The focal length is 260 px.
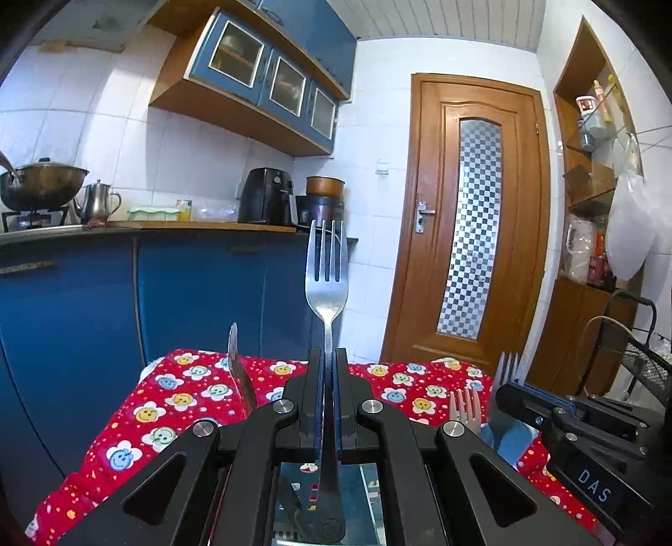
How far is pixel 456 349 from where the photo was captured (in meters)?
1.365

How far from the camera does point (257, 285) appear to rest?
879mm

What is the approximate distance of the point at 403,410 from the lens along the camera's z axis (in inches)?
12.29

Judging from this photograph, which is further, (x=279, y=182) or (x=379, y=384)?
(x=279, y=182)

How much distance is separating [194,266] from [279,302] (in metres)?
0.443

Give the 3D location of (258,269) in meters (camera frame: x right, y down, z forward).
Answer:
(-0.246, -0.064, 0.866)

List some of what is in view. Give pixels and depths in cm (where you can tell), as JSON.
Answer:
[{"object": "steel fork", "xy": [327, 295], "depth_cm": 14.3}, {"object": "knife", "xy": [234, 357], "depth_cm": 11.8}, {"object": "wire rack", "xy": [647, 369]}]

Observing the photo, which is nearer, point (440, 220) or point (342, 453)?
point (342, 453)

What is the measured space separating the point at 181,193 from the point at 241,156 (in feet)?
1.427

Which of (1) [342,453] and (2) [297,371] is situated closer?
(1) [342,453]

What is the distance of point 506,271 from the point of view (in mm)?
1188

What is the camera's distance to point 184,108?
79.2cm

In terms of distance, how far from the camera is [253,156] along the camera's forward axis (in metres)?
1.326

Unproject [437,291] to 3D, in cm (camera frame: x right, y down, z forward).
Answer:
(60.8, 2.0, 138.6)

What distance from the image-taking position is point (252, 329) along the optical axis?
35.25 inches

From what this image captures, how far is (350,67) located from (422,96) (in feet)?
1.793

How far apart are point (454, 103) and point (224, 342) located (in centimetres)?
173.4

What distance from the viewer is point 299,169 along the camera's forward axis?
1654 mm
